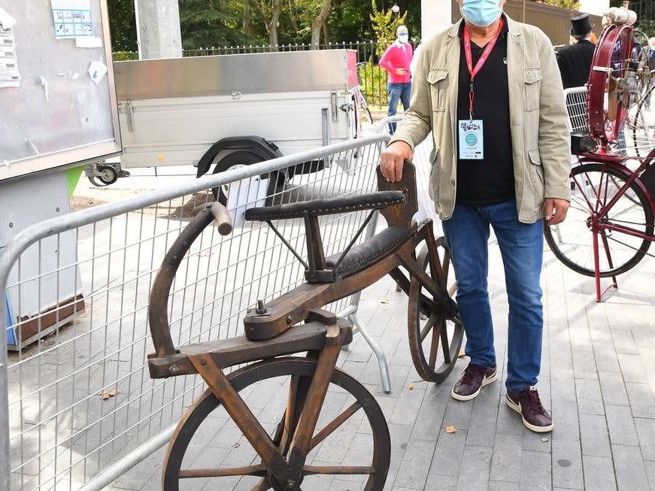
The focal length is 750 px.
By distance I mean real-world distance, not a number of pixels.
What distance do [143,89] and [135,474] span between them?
6159 mm

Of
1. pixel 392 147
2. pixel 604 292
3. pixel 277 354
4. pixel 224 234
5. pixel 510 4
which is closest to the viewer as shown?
pixel 224 234

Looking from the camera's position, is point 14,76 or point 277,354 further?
point 14,76

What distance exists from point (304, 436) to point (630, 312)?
10.4 ft

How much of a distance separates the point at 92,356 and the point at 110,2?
3085 centimetres

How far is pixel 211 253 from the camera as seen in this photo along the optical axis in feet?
9.58

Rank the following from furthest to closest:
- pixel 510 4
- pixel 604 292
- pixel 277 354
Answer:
pixel 510 4 → pixel 604 292 → pixel 277 354

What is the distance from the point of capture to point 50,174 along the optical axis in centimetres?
470

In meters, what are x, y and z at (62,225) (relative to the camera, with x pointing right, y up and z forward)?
(-0.73, 0.06, 2.10)

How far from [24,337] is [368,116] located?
1318 centimetres

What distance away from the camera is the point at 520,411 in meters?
3.57

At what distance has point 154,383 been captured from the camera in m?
2.92

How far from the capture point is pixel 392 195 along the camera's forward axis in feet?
9.10

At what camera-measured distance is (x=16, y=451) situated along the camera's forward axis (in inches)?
140

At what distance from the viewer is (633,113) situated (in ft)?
31.3

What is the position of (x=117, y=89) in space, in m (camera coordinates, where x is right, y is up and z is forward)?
(-2.42, 1.80, 8.83)

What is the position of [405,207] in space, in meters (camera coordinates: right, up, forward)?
(0.35, 0.17, 3.35)

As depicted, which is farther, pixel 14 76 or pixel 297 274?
pixel 14 76

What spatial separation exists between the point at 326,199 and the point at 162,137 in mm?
6623

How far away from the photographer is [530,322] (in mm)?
3415

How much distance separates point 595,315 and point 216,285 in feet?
9.78

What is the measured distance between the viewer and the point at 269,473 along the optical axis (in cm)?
255

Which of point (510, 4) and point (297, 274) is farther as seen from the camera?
point (510, 4)
